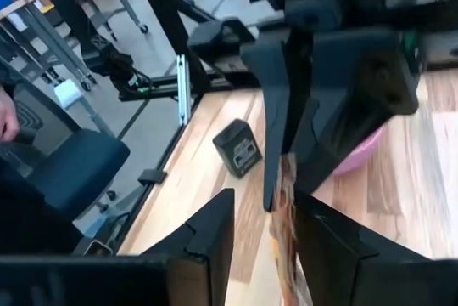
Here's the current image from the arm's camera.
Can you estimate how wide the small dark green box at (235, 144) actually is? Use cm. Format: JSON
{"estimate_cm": 6.1}

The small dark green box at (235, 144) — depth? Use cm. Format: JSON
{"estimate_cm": 41.7}

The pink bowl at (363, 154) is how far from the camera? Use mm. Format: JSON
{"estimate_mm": 343}

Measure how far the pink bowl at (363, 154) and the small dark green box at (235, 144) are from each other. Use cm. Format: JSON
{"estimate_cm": 17.8}

